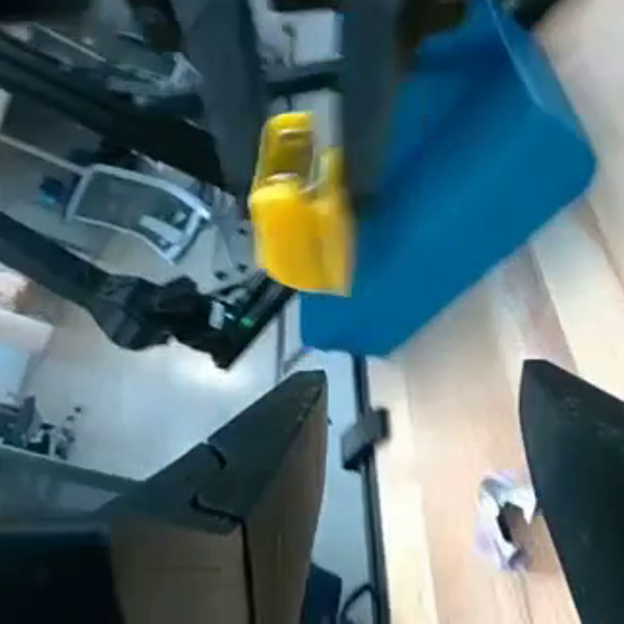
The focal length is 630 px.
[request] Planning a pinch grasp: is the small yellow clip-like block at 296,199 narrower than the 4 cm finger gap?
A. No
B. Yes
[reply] B
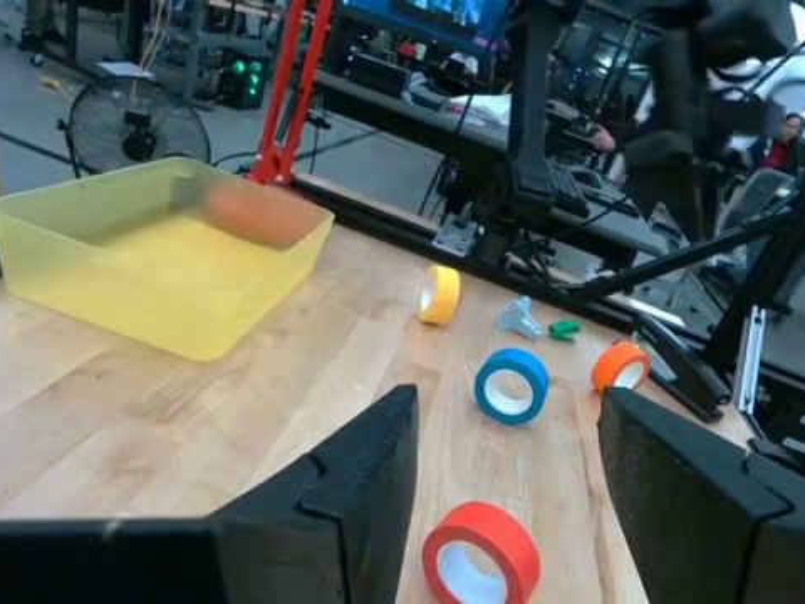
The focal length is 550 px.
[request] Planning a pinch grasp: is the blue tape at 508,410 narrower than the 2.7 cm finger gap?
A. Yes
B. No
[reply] B
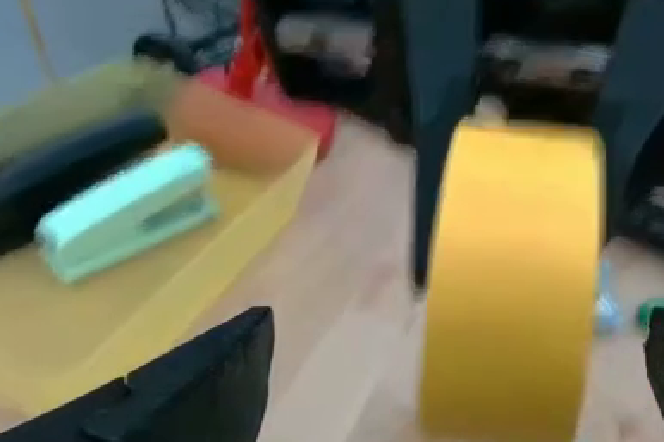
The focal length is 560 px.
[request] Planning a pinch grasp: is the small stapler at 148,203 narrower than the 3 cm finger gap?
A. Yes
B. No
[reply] B
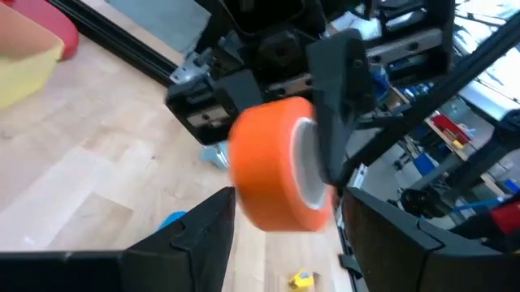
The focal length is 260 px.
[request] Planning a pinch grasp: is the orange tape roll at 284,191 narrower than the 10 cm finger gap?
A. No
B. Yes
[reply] B
